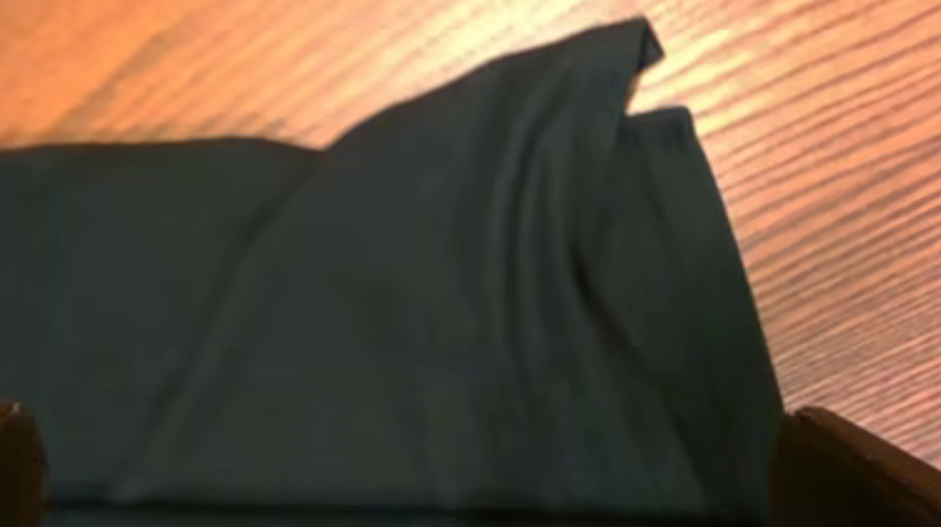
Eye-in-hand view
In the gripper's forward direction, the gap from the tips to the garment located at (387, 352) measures 19cm.
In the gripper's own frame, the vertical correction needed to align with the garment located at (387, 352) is 13cm down.
